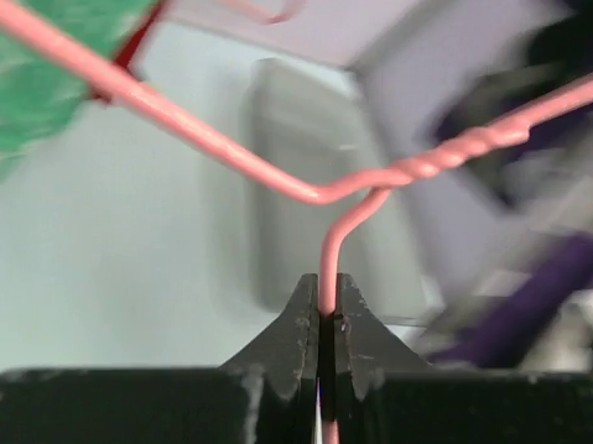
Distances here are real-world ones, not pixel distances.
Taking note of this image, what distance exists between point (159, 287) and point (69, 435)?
57.1 cm

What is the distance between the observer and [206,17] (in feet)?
2.788

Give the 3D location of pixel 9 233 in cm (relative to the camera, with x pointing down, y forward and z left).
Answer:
(1.1, 50.5, 29.0)

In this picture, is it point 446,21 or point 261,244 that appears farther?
point 446,21

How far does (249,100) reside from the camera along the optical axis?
84.2 cm

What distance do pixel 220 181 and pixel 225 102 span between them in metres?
0.165

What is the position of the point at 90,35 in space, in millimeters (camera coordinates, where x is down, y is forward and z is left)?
(-123, 324, 134)

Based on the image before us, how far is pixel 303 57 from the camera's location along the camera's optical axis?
103.1 centimetres

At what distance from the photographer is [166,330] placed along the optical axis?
1.845 ft

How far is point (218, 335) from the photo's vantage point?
601 mm

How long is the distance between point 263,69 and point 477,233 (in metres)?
0.512

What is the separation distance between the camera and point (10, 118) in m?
0.365

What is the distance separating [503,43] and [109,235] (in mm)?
759

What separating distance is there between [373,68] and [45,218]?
811 mm

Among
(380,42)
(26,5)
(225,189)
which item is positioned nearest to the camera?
(26,5)

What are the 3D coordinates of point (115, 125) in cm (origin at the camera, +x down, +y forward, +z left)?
(-12.6, 64.1, 23.4)

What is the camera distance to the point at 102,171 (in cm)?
59.9

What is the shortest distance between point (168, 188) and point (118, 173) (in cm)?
6.7

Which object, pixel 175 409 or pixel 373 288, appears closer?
pixel 175 409

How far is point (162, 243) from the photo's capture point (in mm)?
609

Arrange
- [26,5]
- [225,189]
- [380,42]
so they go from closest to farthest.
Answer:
[26,5] < [225,189] < [380,42]

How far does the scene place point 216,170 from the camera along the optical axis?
71.5cm

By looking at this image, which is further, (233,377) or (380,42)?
(380,42)
